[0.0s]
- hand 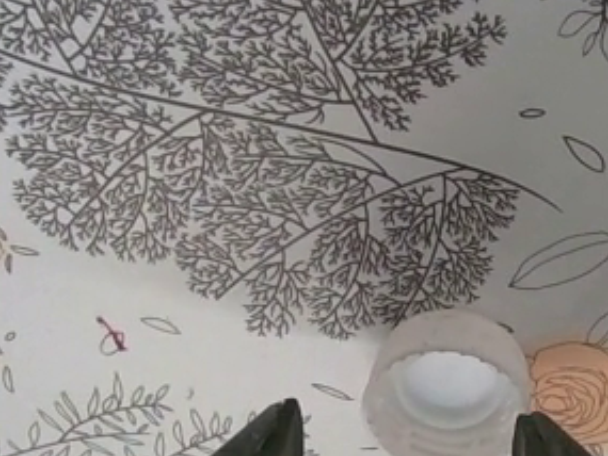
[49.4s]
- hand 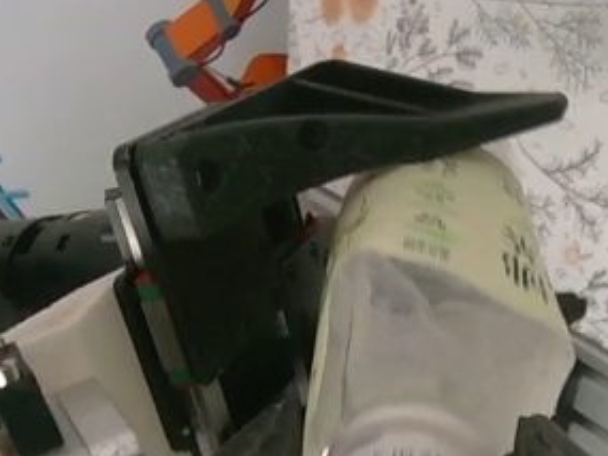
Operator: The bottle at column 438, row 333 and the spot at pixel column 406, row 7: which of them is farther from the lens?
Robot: The spot at pixel column 406, row 7.
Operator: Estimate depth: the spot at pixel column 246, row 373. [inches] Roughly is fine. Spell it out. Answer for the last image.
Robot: Nine inches.
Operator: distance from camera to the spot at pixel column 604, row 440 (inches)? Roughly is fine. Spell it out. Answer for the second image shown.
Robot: Seventeen inches.
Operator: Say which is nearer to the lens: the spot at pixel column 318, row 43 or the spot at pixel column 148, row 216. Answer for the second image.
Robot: The spot at pixel column 148, row 216.
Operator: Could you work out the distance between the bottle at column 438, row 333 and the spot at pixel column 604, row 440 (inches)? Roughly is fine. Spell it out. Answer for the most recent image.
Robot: Thirteen inches.
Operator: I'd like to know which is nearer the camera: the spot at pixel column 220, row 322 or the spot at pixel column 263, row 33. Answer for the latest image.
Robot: The spot at pixel column 220, row 322.
